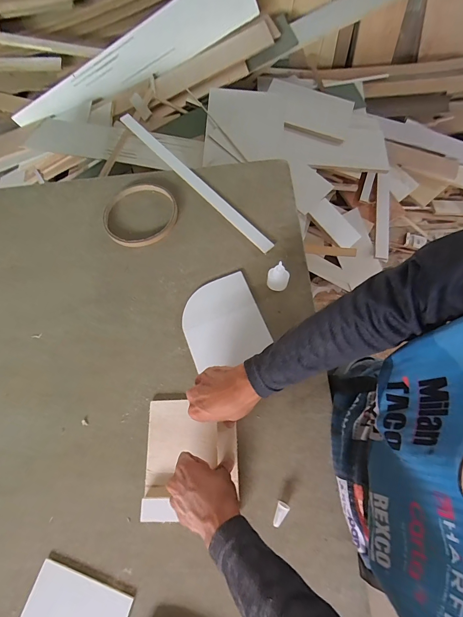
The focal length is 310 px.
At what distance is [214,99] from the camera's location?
4.170 feet

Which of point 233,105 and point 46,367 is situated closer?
point 46,367

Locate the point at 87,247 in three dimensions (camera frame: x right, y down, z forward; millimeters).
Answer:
(-311, -133, 678)

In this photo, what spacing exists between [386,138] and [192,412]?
4.957 ft

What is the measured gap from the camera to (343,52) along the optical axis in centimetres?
161.2

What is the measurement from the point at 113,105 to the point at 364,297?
166.4 centimetres

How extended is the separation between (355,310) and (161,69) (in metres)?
1.92

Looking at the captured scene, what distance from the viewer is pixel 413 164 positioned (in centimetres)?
139.8

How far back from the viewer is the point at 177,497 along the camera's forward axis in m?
0.41

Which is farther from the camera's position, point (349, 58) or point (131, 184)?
point (349, 58)

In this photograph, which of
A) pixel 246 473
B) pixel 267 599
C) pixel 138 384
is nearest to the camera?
pixel 267 599

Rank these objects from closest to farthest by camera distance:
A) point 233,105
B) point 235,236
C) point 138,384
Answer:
point 138,384 → point 235,236 → point 233,105

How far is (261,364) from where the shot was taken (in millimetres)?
409

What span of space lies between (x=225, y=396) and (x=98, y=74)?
187.8 centimetres

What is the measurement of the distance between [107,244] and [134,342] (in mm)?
234

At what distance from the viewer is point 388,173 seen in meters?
1.28

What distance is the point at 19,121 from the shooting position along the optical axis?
1.70 m

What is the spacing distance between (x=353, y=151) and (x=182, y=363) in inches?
49.61

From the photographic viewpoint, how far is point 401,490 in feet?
1.11

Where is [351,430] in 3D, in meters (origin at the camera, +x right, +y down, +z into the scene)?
(0.174, 0.176, 0.453)

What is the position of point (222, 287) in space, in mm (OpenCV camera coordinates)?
(-18, -41, 611)

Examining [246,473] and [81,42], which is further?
[81,42]

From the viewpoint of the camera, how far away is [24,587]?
470mm
